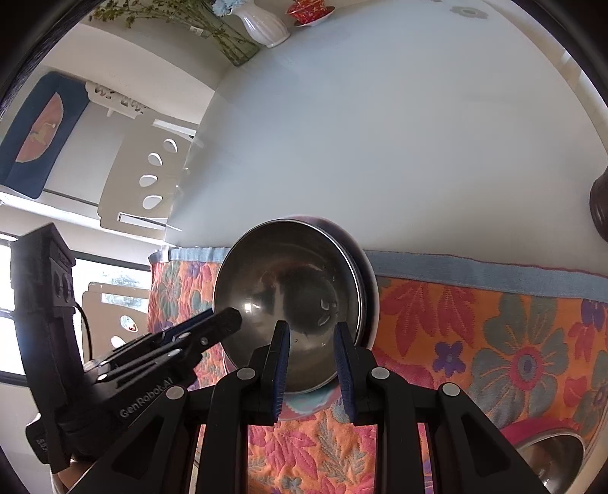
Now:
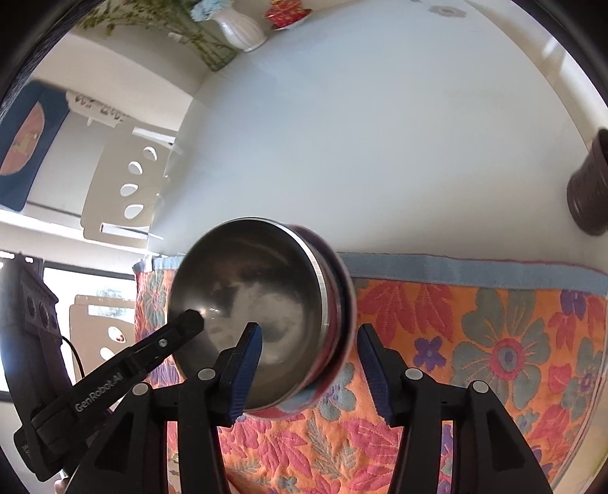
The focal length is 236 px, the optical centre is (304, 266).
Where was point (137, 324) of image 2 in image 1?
[150, 314]
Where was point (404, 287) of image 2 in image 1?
[428, 288]
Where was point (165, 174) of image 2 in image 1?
[185, 166]
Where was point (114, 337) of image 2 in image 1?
[127, 326]
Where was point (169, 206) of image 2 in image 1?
[188, 198]
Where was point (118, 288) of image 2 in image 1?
[133, 278]
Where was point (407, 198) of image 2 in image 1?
[432, 197]
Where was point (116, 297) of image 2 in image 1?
[130, 287]
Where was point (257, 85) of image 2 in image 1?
[279, 80]
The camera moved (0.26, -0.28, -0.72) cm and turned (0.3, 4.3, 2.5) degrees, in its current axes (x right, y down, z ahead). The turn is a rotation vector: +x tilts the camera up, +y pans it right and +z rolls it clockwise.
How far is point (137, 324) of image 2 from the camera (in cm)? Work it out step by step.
Match in image 1: (150, 314)
Lens distortion: too large to triangulate
Depth by eye ≈ 38.8 cm
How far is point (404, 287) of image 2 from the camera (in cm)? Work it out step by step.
Match in image 1: (428, 288)
Lens distortion: too large to triangulate
Depth by eye ≈ 18.8 cm
